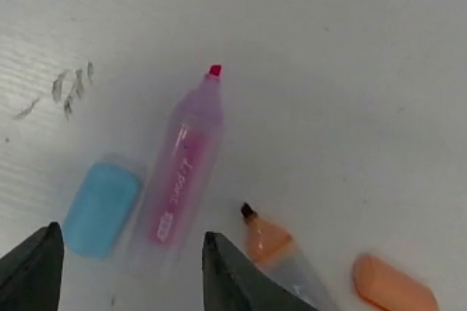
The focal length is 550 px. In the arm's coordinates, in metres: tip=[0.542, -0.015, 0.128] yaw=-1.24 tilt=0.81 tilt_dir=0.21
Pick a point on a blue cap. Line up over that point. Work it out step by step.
Blue cap: at (103, 208)
Where the gripper would land: (115, 200)
Gap right in the picture ≈ -0.005 m
Gap up in the picture ≈ -0.003 m
Picture right, in the arm's axes = (cos(yaw), sin(yaw)) = (cos(-1.24), sin(-1.24)) = (0.325, -0.946)
Picture up, in the arm's axes = (-sin(yaw), cos(yaw)) = (0.946, 0.325)
Move = gap right × picture right + gap up × picture up = -0.005 × (0.325, -0.946) + (-0.003) × (0.946, 0.325) = (-0.004, 0.004) m
Target = tip + move = (0.542, -0.015) + (-0.004, 0.004) = (0.538, -0.011) m
Length of the move = √((-0.004)² + 0.004²) = 0.006 m
Lined up to begin with (within 0.02 m)? 0.006 < 0.02, so yes
